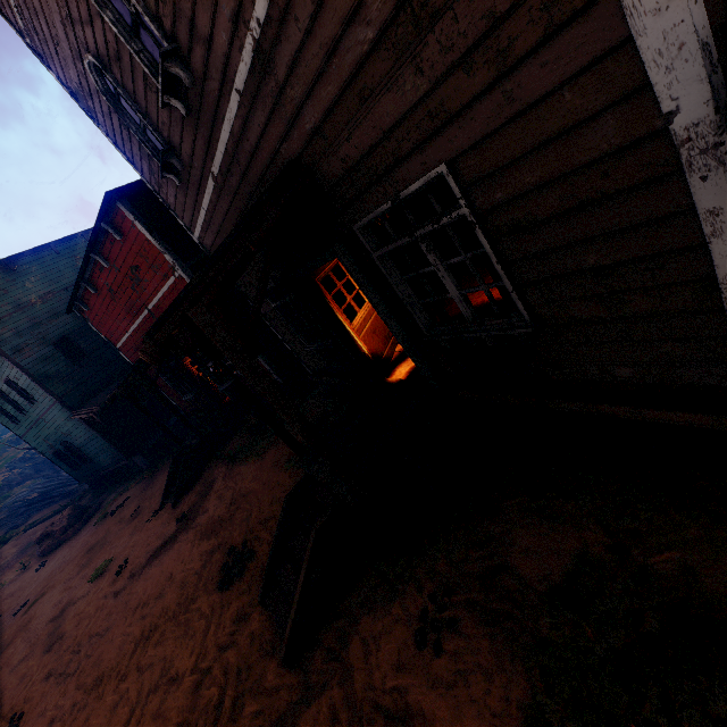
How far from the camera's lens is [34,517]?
2461cm

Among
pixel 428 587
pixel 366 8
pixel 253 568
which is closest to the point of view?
pixel 366 8

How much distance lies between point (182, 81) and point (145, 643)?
8592mm

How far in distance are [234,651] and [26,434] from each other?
75.0 ft

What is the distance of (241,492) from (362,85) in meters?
7.97

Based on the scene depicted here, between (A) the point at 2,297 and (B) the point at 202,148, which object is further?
(A) the point at 2,297

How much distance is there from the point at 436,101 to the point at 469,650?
4370mm

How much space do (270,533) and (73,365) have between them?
1636cm

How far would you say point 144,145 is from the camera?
6031 mm

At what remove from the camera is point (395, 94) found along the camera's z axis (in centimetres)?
249

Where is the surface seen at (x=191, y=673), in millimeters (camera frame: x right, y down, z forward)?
(-2430, 4371, 5133)

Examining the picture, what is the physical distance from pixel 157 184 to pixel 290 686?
329 inches

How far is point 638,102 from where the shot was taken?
1.72 meters

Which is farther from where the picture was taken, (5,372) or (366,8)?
(5,372)

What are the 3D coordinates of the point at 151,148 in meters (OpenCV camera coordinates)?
(-3.54, -3.59, 6.07)

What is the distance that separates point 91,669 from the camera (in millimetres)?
6789

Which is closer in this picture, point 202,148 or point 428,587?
point 428,587

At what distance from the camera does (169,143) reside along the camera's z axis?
5.47 meters

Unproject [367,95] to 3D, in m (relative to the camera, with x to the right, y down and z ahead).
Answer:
(0.03, -1.96, 2.67)

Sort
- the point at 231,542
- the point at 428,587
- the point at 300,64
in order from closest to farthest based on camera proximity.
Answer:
the point at 300,64 < the point at 428,587 < the point at 231,542

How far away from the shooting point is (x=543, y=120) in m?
2.03

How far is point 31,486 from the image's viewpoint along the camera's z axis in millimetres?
31797

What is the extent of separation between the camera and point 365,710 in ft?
11.0
